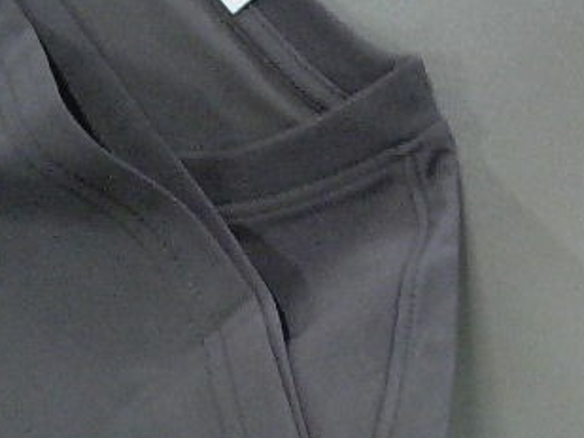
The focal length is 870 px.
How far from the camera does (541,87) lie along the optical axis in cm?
23.9

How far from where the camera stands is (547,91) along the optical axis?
0.239 m

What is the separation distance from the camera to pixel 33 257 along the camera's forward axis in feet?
0.870

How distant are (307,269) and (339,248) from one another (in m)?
0.011

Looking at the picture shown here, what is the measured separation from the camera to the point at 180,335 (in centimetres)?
25.3

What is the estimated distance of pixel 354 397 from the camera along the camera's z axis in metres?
0.228

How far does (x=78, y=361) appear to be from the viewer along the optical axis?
260mm

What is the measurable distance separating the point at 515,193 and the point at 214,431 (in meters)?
0.106

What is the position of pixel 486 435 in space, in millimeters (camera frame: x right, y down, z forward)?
(55, 61, 246)

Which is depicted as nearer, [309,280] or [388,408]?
[388,408]

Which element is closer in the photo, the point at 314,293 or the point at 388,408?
the point at 388,408

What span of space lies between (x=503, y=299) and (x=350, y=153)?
0.193 feet

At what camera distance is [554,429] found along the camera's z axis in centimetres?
24.2

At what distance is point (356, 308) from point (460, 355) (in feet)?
0.113

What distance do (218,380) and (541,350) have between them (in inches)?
3.55

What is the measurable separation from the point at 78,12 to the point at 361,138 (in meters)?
0.094

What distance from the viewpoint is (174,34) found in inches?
10.08

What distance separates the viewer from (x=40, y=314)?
0.868ft

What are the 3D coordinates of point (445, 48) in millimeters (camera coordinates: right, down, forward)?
(42, -47, 243)

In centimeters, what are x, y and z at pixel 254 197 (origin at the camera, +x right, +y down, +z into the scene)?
(-1.1, -0.6, 25.0)
